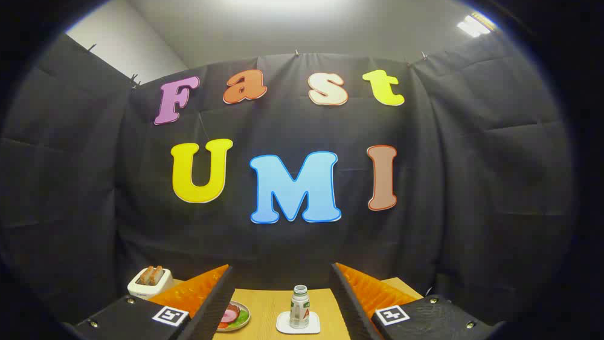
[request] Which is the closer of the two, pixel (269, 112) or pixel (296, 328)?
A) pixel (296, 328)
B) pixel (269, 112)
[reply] A) pixel (296, 328)
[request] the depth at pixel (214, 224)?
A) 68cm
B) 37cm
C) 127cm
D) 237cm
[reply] A) 68cm
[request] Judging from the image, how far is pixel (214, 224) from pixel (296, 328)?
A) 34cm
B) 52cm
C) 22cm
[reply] B) 52cm
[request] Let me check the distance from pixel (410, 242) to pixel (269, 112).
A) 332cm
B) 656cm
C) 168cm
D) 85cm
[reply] D) 85cm
